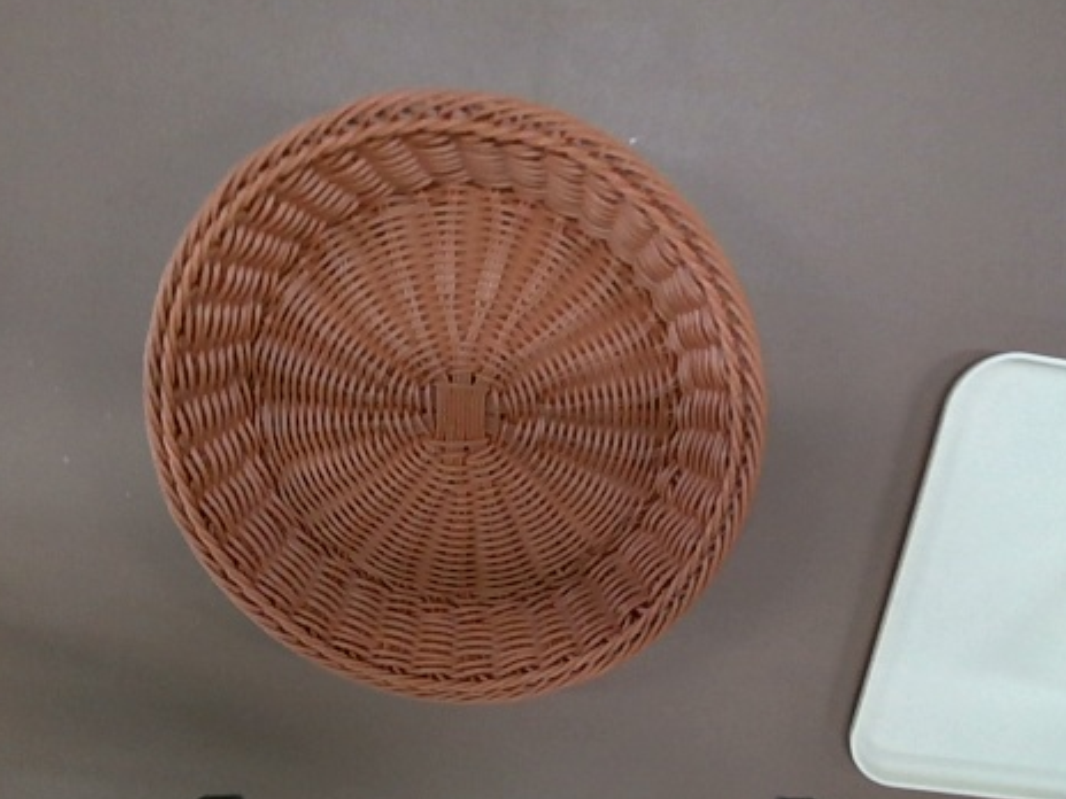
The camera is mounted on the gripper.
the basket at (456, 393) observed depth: 456 mm.
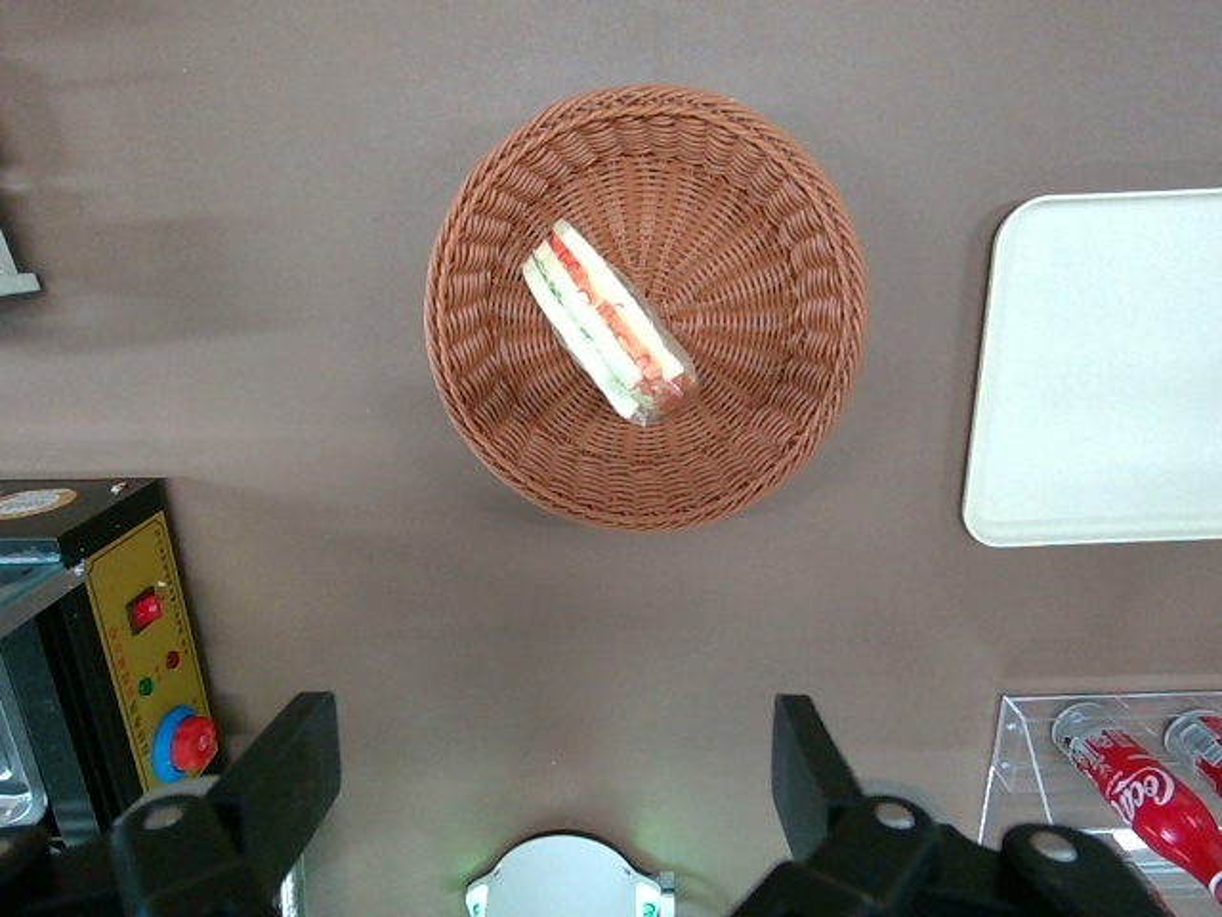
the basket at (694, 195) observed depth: 503 mm.
